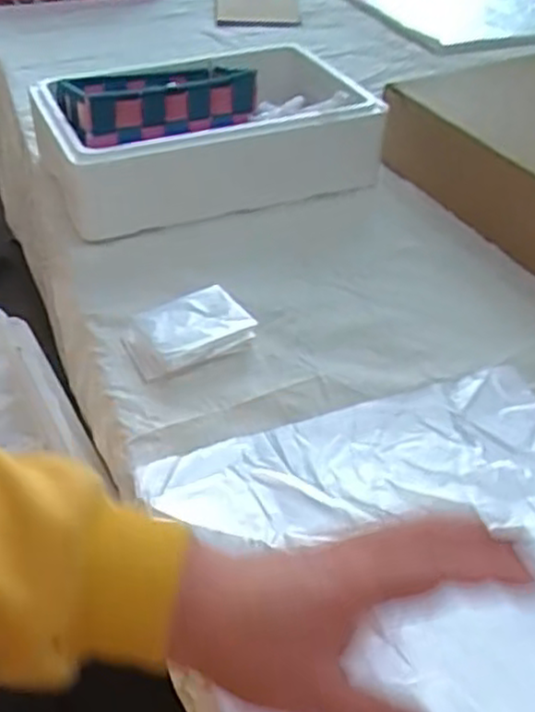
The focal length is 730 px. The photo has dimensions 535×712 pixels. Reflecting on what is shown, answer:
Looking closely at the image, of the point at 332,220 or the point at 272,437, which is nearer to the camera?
the point at 272,437

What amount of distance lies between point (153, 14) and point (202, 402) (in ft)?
2.87

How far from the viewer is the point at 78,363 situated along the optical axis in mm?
616

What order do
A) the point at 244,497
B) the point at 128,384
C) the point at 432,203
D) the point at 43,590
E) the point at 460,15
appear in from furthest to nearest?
1. the point at 460,15
2. the point at 432,203
3. the point at 128,384
4. the point at 244,497
5. the point at 43,590

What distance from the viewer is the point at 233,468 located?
1.626ft

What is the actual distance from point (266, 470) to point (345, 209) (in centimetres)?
36.4

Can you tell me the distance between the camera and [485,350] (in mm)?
603

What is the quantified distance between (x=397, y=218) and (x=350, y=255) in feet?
0.29

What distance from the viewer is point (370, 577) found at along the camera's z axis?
32.3cm

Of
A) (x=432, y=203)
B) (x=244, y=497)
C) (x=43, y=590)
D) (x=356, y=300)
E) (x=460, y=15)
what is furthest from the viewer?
(x=460, y=15)

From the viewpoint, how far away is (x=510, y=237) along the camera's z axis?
70.5 cm

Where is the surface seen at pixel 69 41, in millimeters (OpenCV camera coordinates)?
(-310, -488, 1161)

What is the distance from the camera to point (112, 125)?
71.9cm

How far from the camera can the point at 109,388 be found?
0.56m

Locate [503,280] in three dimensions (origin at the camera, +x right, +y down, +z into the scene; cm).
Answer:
(20.4, -6.3, 67.9)

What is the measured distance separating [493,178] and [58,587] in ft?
1.80

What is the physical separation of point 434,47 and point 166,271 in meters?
0.57

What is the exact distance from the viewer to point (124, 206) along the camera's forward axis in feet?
2.28

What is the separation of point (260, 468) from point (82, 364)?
7.90 inches

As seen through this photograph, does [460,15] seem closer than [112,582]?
No

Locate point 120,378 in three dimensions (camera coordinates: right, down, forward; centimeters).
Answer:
(-11.5, 1.8, 56.6)

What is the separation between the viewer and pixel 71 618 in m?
0.29
